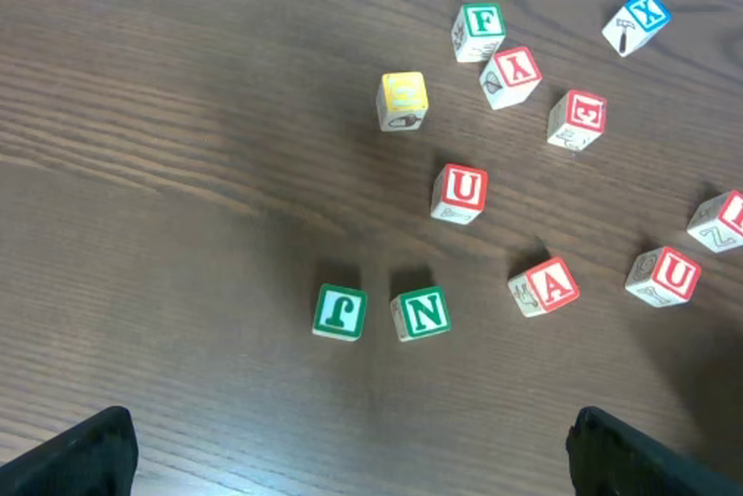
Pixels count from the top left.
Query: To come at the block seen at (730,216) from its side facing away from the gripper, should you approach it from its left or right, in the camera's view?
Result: Right.
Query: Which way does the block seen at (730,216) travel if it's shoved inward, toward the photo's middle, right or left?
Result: Left.
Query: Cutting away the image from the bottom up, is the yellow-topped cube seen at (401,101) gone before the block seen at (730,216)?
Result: No.
